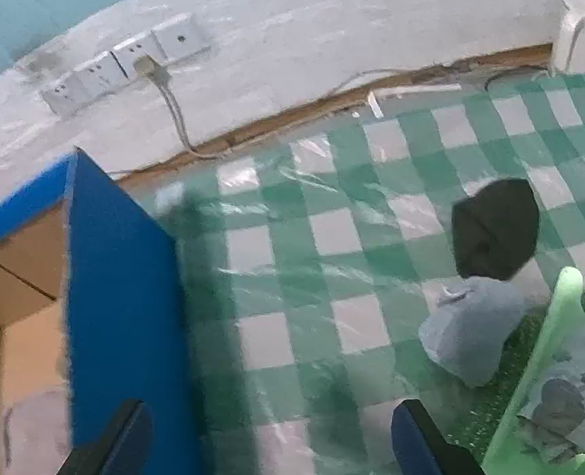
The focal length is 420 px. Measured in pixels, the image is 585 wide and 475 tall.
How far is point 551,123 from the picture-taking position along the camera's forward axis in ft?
0.988

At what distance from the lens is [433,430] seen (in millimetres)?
89

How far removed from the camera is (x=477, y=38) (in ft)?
2.708

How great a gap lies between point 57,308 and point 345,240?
0.244 m

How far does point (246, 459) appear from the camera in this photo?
203mm

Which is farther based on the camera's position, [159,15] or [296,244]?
[159,15]

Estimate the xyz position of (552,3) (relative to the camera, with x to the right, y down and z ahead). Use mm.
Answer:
(637, -599, 752)

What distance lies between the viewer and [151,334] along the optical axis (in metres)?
0.209

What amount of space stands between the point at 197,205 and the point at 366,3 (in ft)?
2.127

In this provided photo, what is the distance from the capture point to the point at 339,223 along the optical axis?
0.290m

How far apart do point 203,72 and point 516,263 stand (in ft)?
2.326

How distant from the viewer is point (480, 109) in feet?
1.015

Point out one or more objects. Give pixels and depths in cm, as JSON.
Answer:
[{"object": "green tray", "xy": [537, 361], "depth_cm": 20.2}, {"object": "box", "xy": [124, 313], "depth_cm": 18.9}, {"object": "black cloth", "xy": [496, 238], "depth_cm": 22.7}, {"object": "table", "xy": [408, 164], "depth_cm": 30.4}]

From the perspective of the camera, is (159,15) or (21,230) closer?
(21,230)

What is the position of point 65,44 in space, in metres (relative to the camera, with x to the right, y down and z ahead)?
(-0.408, -0.375, 0.628)

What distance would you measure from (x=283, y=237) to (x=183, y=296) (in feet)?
0.260

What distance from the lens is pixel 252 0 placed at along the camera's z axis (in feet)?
2.221

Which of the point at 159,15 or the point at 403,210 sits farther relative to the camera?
the point at 159,15
